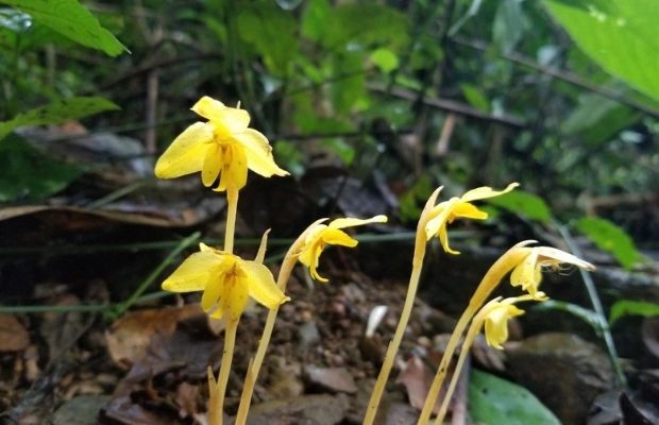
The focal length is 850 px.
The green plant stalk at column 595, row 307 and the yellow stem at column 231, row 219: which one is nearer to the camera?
the yellow stem

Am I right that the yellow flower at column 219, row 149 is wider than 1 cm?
yes

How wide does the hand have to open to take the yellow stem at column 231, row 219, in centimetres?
0.2 cm

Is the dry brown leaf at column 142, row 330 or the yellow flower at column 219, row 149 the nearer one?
the yellow flower

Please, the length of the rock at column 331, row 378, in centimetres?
1.7 cm

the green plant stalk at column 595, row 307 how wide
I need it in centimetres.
0.3 cm

